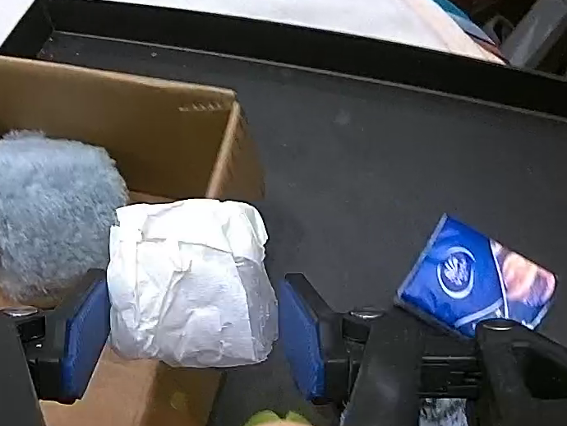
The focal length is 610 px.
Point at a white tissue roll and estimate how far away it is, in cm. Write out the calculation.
Location: (186, 275)
Edges: (186, 200), (196, 366)
Size in the image = √((196 − 186)² + (366 − 200)²) = 166 px
True size ≈ 3.6 cm
Distance from the camera = focal length × true size ÷ size in the image = 610 × 3.6 ÷ 166 = 13.2 cm
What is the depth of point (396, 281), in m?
0.287
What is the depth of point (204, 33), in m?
0.379
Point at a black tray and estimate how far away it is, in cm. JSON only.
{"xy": [377, 138], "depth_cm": 33.5}
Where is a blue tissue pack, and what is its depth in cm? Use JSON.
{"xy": [464, 279], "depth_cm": 26.1}
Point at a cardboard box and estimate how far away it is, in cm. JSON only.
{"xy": [177, 141], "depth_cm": 27.4}
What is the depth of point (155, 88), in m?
0.252
